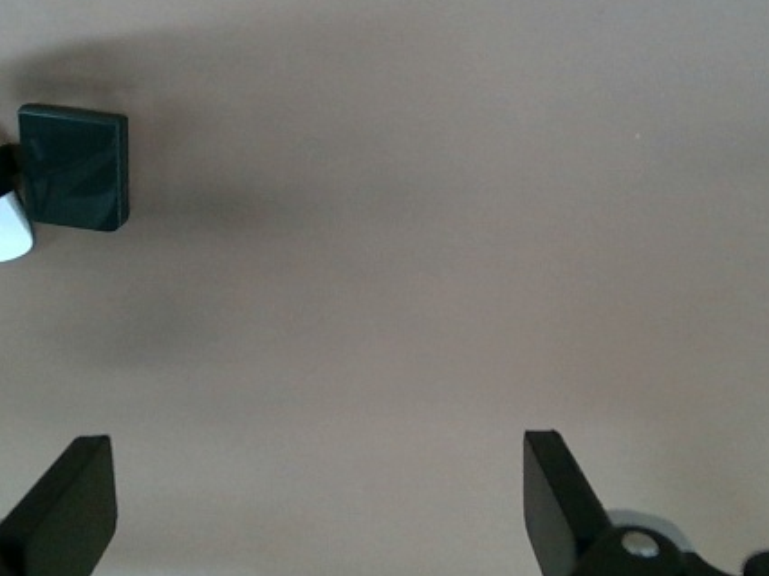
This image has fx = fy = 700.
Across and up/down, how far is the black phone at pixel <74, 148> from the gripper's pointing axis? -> left 18.1cm / up 5.3cm
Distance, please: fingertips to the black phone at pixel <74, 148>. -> roughly 36.5cm
